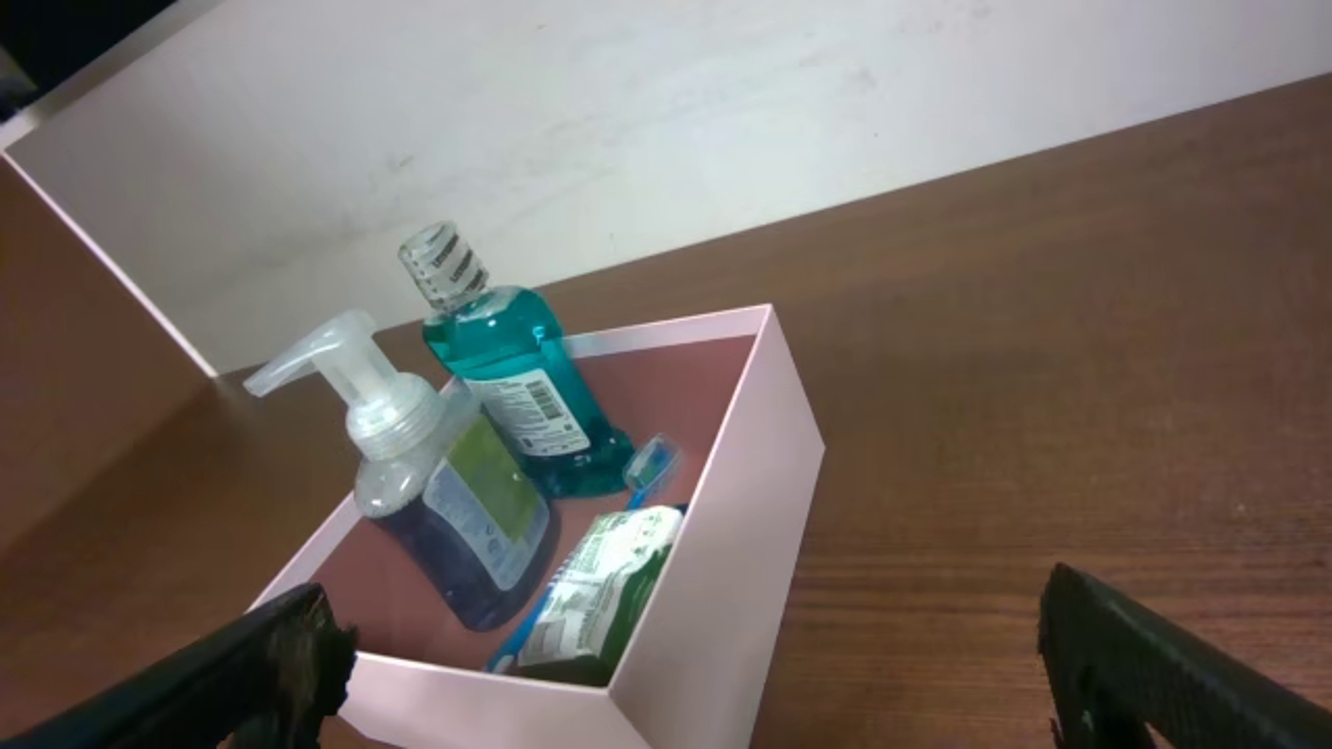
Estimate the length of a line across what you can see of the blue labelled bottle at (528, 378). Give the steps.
Physical size ≈ 17.6 cm
Opposite edges: (417, 233), (615, 490)
Size in the image = √((615 − 417)² + (490 − 233)²) = 324 px
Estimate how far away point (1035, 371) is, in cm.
34.4
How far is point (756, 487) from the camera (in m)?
0.27
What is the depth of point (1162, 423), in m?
0.29
